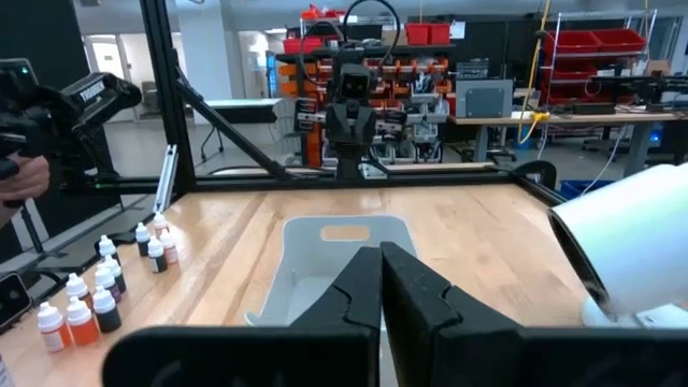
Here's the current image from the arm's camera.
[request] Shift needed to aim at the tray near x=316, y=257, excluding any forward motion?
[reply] Left: 1.8 inches, down: 6.4 inches
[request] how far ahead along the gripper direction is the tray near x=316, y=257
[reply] 10.8 inches
